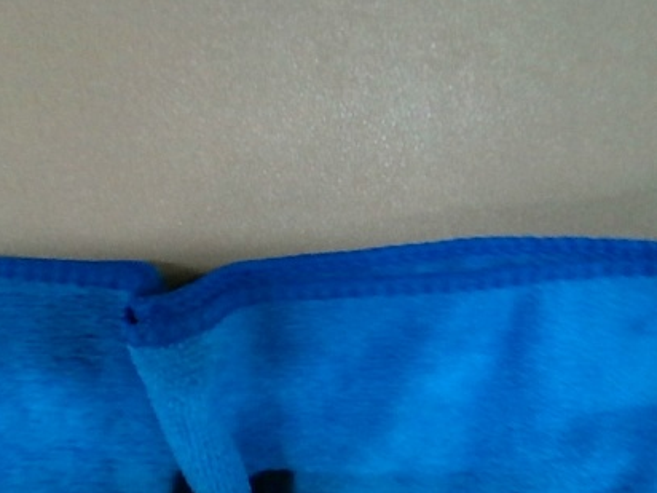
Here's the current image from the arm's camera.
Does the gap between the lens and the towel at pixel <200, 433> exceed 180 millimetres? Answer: no
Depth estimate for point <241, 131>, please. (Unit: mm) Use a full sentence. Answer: Point <241, 131> lies at roughly 140 millimetres from the camera.
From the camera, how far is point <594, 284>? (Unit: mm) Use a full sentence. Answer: Point <594, 284> lies at roughly 150 millimetres from the camera.
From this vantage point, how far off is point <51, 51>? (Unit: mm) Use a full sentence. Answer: From the lens, point <51, 51> is about 134 millimetres away.
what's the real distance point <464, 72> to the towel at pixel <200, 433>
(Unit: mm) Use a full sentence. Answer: The towel at pixel <200, 433> lies at a distance from point <464, 72> of about 99 millimetres.
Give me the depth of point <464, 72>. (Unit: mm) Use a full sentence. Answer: From where the picture was taken, point <464, 72> is about 144 millimetres away.
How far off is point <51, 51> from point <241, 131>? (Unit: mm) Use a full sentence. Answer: The distance separating point <241, 131> and point <51, 51> is roughly 45 millimetres.
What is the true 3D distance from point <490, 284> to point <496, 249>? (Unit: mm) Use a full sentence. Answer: The Euclidean distance from point <490, 284> to point <496, 249> measures 8 millimetres.
